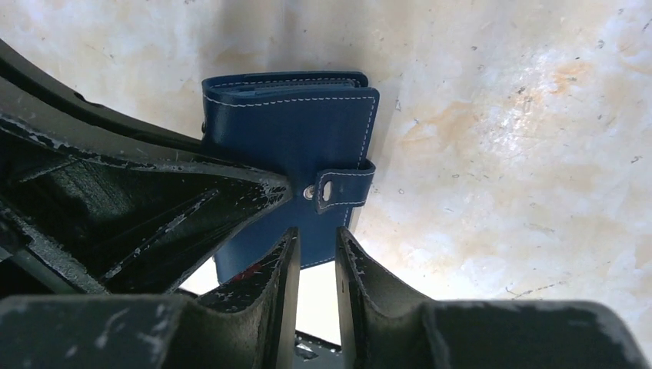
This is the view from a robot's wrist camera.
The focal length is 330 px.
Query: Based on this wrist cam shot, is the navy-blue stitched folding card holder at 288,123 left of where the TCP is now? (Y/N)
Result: Y
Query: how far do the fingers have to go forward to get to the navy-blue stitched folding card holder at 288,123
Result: 1 inch
